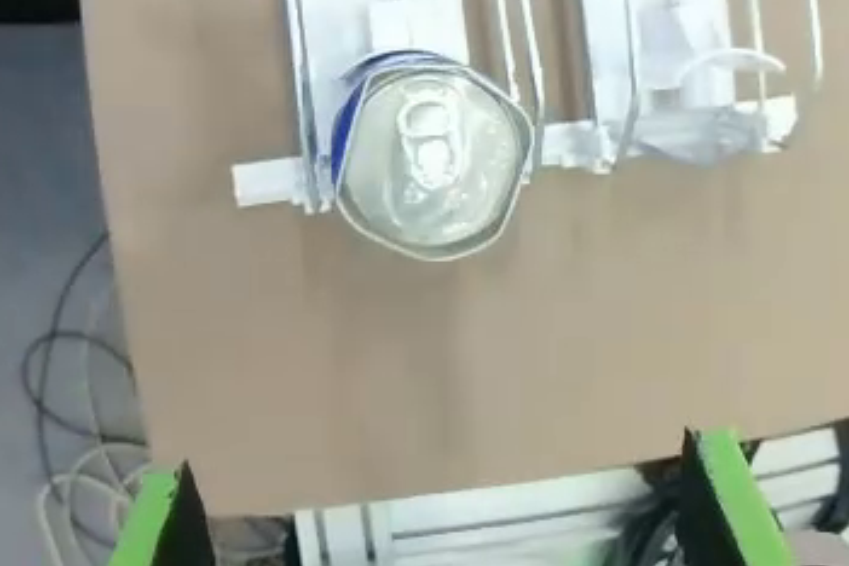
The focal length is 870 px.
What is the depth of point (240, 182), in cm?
35.2
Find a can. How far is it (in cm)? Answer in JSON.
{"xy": [434, 146], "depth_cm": 21.9}
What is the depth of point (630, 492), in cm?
54.4
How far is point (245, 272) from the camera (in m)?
0.36
